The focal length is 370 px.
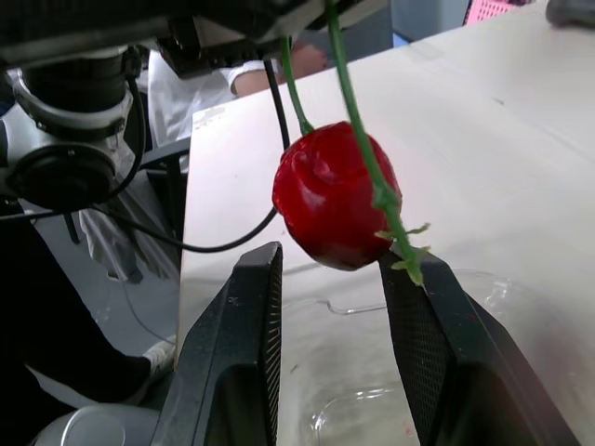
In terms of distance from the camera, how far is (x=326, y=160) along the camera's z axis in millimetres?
71

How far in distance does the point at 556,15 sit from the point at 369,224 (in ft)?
2.064

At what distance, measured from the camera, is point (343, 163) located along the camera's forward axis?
2.77 inches

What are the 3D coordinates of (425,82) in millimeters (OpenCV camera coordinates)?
(177, -197, 505)

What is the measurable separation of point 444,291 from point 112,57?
241 millimetres

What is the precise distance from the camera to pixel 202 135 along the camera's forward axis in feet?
1.861

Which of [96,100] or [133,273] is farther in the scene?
[133,273]

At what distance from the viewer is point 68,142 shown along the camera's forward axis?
0.778 ft

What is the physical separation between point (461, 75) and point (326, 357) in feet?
1.411

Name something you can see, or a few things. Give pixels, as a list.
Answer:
- green stem [361, 137]

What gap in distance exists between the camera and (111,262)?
1.150m

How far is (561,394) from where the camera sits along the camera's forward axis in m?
0.200

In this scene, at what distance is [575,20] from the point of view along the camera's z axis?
499 mm

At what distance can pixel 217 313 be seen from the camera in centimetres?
6.6

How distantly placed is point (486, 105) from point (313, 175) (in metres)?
0.437

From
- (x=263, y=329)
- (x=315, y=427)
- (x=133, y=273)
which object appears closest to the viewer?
(x=263, y=329)

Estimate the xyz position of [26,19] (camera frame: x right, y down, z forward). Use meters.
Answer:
(-0.080, -0.060, 0.107)

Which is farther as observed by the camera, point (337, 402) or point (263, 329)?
point (337, 402)
